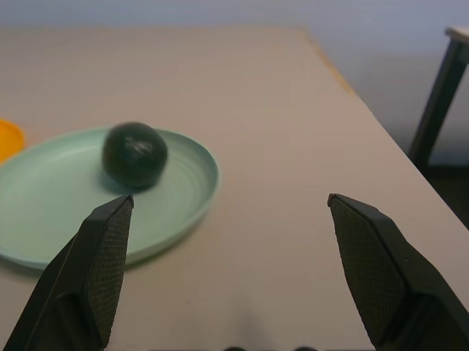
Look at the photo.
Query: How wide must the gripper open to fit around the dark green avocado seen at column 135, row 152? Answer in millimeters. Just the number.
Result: 51
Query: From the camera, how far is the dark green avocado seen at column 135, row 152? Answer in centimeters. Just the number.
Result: 26.1
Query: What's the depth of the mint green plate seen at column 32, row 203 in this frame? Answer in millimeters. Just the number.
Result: 280
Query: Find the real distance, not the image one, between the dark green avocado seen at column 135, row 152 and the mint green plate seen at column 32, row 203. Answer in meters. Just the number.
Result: 0.100
